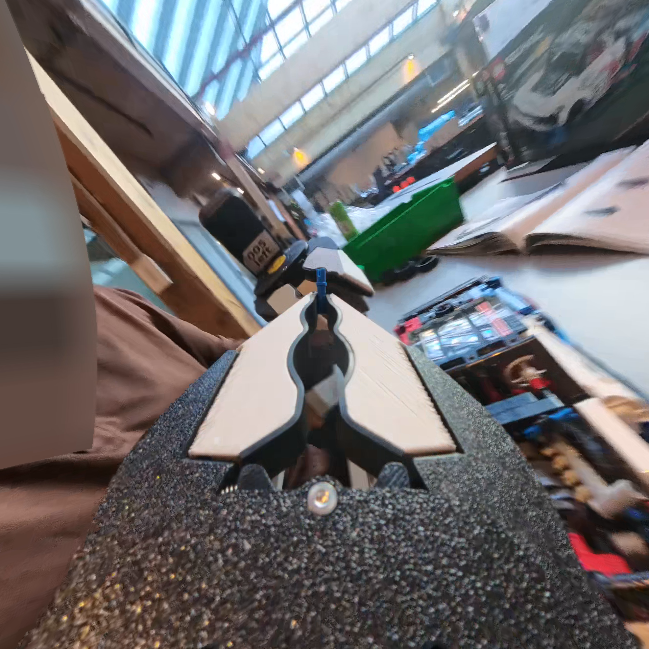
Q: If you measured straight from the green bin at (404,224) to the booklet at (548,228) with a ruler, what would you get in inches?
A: 13.4 in
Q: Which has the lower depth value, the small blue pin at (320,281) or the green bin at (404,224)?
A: the small blue pin
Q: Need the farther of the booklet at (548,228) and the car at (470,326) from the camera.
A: the booklet
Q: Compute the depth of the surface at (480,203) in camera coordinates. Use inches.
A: 27.3 in
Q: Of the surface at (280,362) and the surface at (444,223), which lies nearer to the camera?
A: the surface at (280,362)
